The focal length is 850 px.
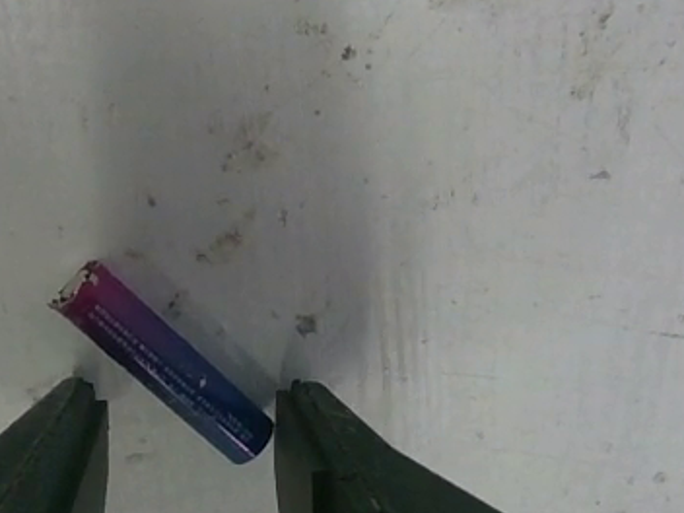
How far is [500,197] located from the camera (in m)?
0.138

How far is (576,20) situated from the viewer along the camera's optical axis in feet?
0.419

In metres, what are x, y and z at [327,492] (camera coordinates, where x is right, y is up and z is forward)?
(-0.002, -0.027, 0.097)

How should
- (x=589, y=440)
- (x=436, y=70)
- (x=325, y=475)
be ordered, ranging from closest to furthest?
(x=325, y=475)
(x=436, y=70)
(x=589, y=440)

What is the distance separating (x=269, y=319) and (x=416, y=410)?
3.3 centimetres

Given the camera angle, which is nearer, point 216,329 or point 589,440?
point 216,329

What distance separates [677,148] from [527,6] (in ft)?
0.110

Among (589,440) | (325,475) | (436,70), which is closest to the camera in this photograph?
(325,475)

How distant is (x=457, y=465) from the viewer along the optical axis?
161 millimetres

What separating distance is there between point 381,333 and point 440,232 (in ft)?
0.066

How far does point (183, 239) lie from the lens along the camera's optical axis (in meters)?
0.134

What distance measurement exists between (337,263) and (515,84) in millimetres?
38

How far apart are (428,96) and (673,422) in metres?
0.079

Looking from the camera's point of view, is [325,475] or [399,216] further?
[399,216]

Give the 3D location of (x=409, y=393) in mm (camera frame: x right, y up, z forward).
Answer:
(11, -24, 153)

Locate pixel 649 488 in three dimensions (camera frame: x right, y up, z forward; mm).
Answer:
(58, -45, 169)

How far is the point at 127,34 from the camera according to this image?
4.67 inches

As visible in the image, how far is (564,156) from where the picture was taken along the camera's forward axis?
0.449 ft

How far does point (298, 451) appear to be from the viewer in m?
0.124

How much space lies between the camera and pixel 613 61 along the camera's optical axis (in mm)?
131

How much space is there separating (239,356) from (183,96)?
0.152 ft

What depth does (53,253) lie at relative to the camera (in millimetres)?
131

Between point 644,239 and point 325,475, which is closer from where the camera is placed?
point 325,475
